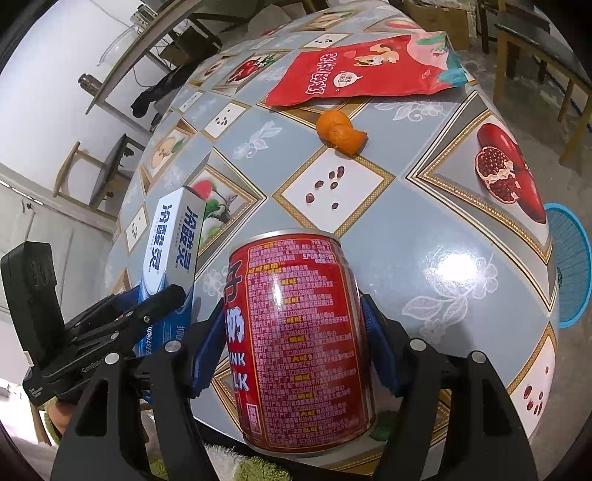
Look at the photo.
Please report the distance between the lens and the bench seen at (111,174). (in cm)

About 87.1 cm

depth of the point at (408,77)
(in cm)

About 14.8 cm

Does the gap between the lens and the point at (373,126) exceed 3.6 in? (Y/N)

Y

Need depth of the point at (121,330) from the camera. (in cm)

About 10.7 cm

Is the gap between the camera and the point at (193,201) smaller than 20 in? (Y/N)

Y

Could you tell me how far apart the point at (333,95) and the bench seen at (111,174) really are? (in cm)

About 123.2 cm

